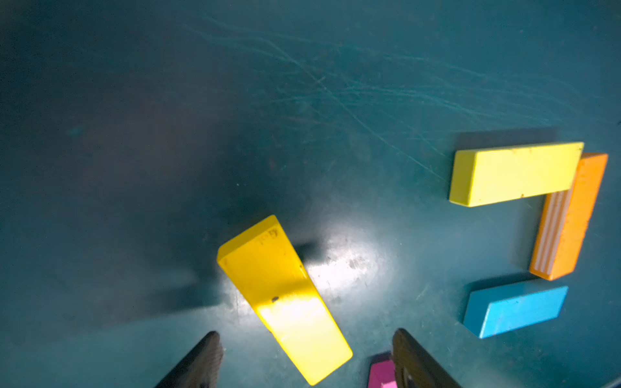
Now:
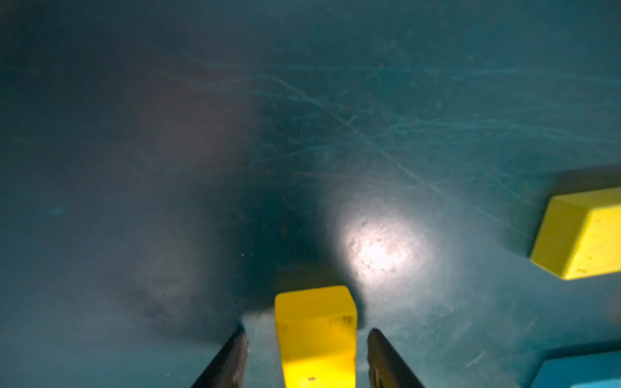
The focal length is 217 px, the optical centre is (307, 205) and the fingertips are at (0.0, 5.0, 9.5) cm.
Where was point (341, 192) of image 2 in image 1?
[315, 135]
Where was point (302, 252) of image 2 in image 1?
[285, 185]
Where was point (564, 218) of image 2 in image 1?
[464, 161]
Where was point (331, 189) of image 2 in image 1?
[308, 132]
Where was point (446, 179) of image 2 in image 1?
[388, 131]
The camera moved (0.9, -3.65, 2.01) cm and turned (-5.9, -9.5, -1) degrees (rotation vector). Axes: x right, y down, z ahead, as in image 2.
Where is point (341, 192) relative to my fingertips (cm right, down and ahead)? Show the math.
In image 1: (315, 135)
Lens distortion: small
Corrected for the turn = (315, 135) rotated by (5.9, 9.5, 1) degrees = (354, 108)
Shift in y = 108 - 192 = -84 px
Pixels from centre = 108 - 205 = -97 px
Depth = (focal length · move down - pixels from centre · move ahead) / shift = (217 · (-3.65) - (-97) · 2.01) / (-84) = (-792.05 - (-194.97)) / (-84) = -597.08 / (-84) = 7.1 cm
Right of the camera = (x - centre x) · depth / focal length = (341 - 307) · 7.1 / 217 = 1.1 cm
Down from the camera = (y - centre y) · depth / focal length = (192 - 205) · 7.1 / 217 = -0.4 cm
Offset = (right, down, depth) - fingertips = (1.1, -0.4, 7.1) - (0.0, 5.0, 9.5) = (1.1, -5.4, -2.4) cm
Would closing now pinch that exact spot? no
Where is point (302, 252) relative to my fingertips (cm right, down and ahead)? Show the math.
In image 1: (285, 185)
Lens distortion: small
Corrected for the turn = (285, 185) rotated by (5.9, 9.5, 1) degrees = (322, 162)
Shift in y = 162 - 252 = -90 px
Pixels from centre = 162 - 205 = -43 px
Depth = (focal length · move down - pixels from centre · move ahead) / shift = (217 · (-3.65) - (-43) · 2.01) / (-90) = (-792.05 - (-86.43)) / (-90) = -705.62 / (-90) = 7.8 cm
Right of the camera = (x - centre x) · depth / focal length = (302 - 307) · 7.8 / 217 = -0.2 cm
Down from the camera = (y - centre y) · depth / focal length = (252 - 205) · 7.8 / 217 = 1.7 cm
Offset = (right, down, depth) - fingertips = (-0.2, 1.7, 7.8) - (0.0, 5.0, 9.5) = (-0.2, -3.3, -1.7) cm
Would closing now pinch that exact spot? no
